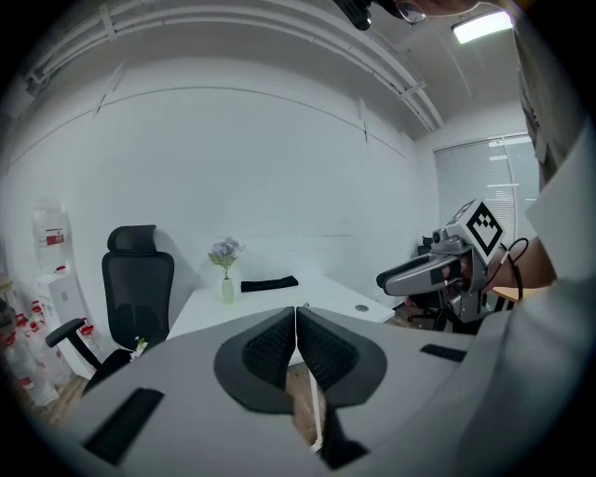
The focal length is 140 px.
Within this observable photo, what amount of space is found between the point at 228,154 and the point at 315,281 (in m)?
1.01

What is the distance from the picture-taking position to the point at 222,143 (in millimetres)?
721

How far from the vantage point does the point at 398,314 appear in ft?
5.01

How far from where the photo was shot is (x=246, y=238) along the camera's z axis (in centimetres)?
83.7

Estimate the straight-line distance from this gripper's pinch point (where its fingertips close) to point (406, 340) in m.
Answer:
0.08

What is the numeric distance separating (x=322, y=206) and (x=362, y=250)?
57.7 centimetres

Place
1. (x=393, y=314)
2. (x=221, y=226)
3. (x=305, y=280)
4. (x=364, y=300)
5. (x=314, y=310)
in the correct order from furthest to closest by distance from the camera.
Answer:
(x=305, y=280), (x=221, y=226), (x=364, y=300), (x=393, y=314), (x=314, y=310)

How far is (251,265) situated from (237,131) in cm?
87.6

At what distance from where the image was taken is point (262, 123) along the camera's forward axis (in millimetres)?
801

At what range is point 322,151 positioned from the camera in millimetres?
996

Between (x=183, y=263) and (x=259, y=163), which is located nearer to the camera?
(x=183, y=263)

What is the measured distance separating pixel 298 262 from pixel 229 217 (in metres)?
0.54

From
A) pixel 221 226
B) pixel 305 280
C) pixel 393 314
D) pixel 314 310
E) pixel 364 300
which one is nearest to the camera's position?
pixel 314 310

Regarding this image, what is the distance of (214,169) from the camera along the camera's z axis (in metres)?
0.73

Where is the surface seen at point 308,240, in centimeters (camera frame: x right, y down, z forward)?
(9.1, 2.2, 100.1)

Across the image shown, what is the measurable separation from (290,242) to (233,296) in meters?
0.49

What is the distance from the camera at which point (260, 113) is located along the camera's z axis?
786mm

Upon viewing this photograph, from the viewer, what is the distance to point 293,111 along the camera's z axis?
0.88 m

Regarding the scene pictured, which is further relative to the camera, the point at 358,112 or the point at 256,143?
the point at 358,112

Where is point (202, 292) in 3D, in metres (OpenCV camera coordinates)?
(-0.538, 0.314, 0.695)

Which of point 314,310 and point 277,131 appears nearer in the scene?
point 314,310

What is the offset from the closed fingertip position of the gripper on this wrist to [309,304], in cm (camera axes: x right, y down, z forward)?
(5.9, 27.2, 53.7)

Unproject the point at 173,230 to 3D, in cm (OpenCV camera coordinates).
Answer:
(-71.0, -4.2, 66.6)

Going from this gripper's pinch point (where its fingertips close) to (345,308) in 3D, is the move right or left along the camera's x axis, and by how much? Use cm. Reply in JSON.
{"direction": "right", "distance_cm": 22.4}

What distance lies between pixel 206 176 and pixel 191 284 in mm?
658

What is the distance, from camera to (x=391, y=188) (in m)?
1.36

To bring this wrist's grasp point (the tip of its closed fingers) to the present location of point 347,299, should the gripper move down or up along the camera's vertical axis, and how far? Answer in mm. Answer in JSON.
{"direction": "down", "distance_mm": 273}
